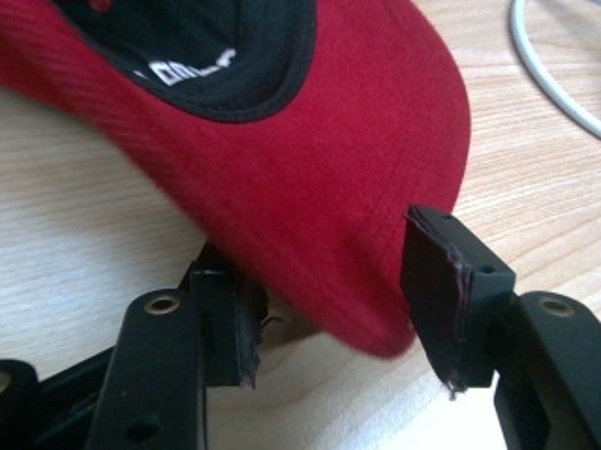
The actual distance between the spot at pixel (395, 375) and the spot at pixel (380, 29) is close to 0.153 m.
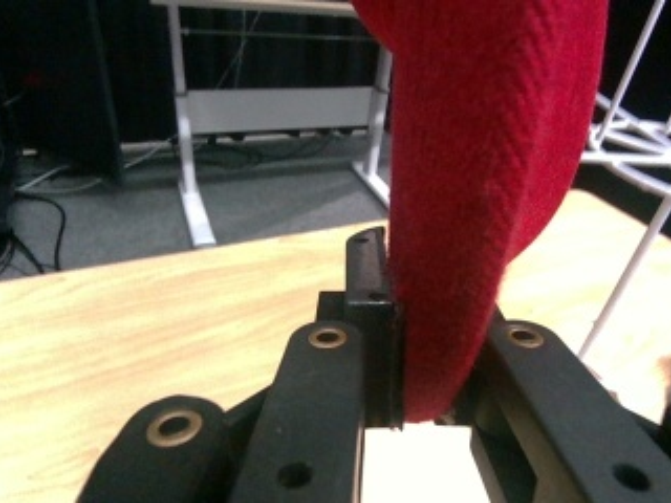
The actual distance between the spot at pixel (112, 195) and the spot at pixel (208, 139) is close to 0.537 m.
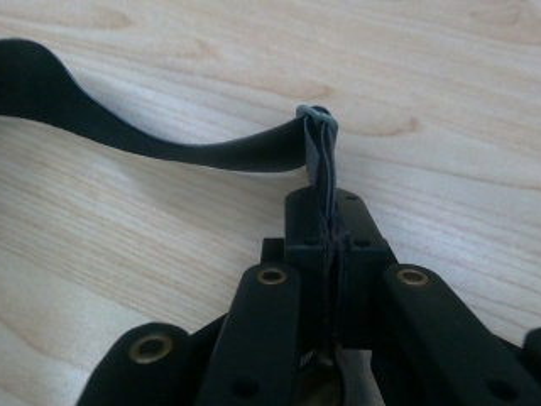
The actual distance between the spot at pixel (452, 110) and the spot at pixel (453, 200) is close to 0.035 m.
